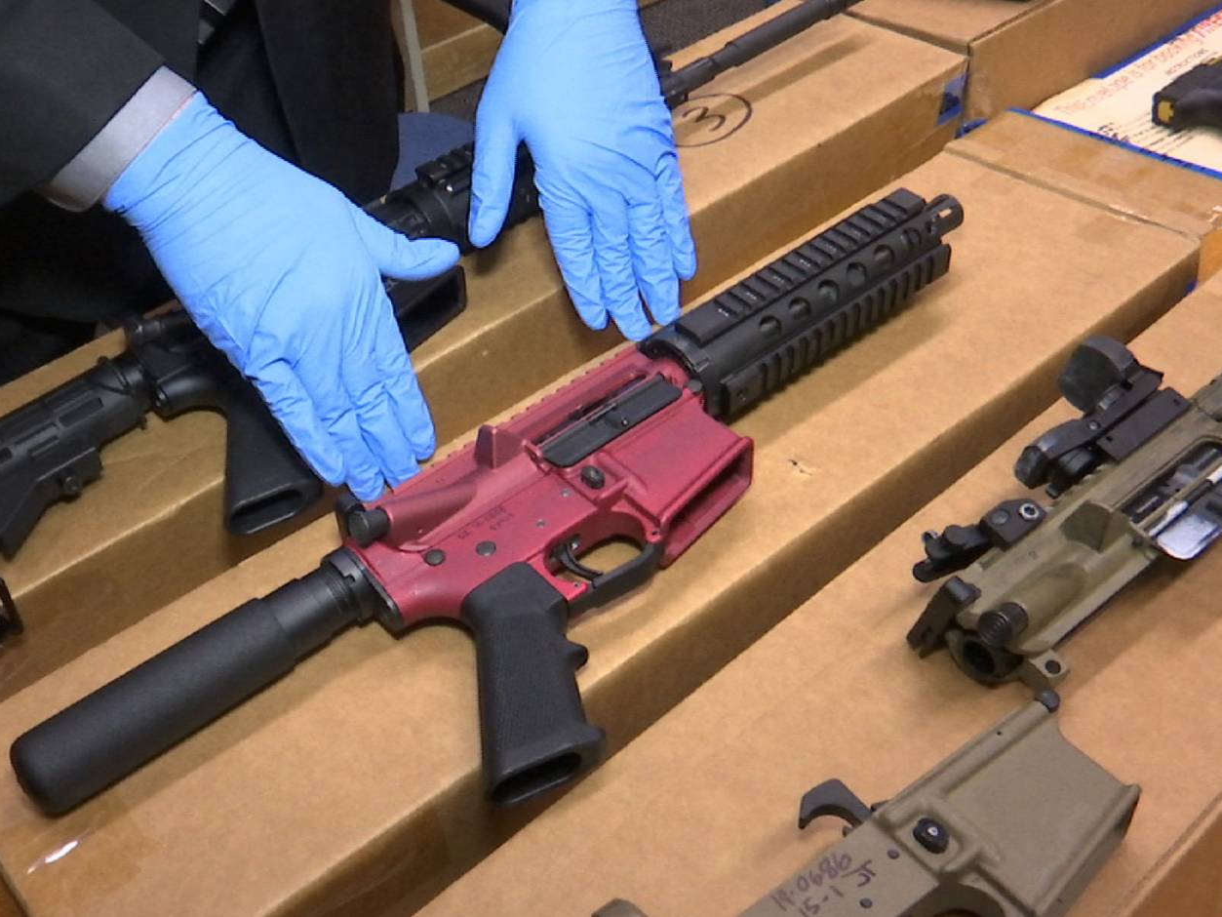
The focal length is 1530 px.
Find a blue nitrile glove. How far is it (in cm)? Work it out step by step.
Position in the image: (288, 292)
Edge pixels: (167, 125), (416, 468)
Size in the image = √((416 − 167)² + (468 − 125)²) = 424 px
Real size ≈ 21.9 cm
Distance from the camera = focal length × real size ÷ size in the image = 1530 × 21.9 ÷ 424 = 79.0 cm
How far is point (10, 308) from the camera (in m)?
0.863
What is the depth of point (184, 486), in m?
0.804
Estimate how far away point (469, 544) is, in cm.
73.1
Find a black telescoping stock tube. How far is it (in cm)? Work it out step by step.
Position in the image: (185, 687)
Edge pixels: (21, 784), (362, 576)
Size in the image = √((362 − 21)² + (784 − 576)²) = 399 px
Real size ≈ 17.8 cm
Distance from the camera = focal length × real size ÷ size in the image = 1530 × 17.8 ÷ 399 = 68.3 cm
